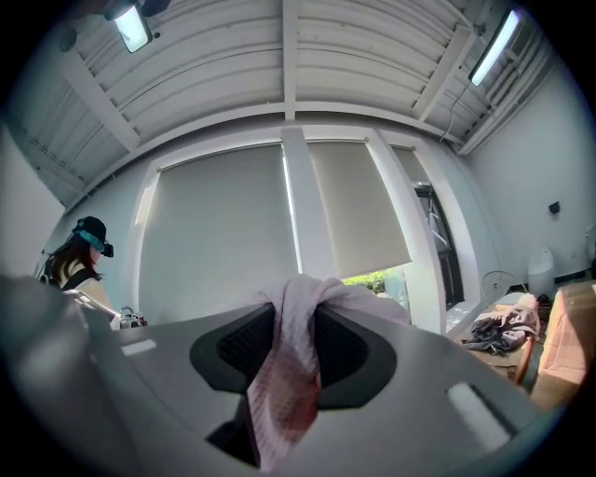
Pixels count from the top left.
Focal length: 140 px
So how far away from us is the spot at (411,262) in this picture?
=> Approx. 103.8 cm
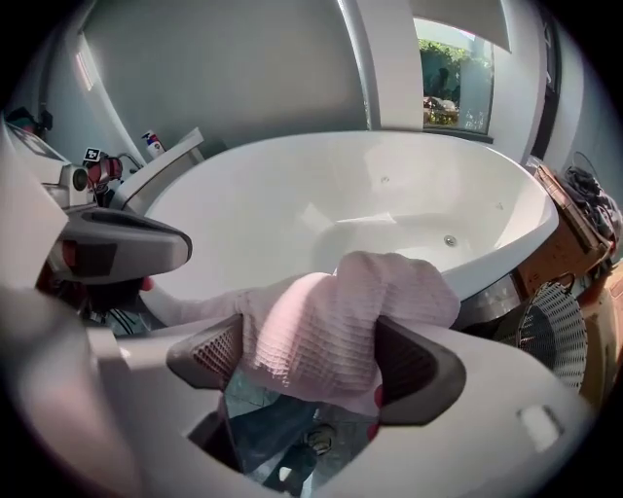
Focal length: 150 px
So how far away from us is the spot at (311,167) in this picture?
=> Approx. 58.1 cm
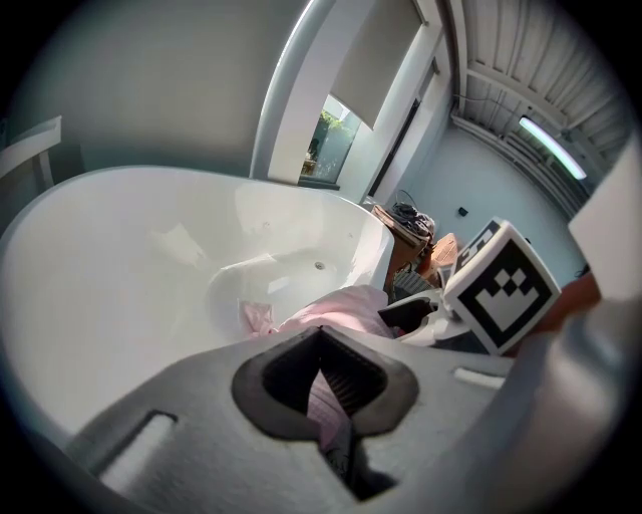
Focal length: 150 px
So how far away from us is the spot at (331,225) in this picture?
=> Approx. 99.9 cm
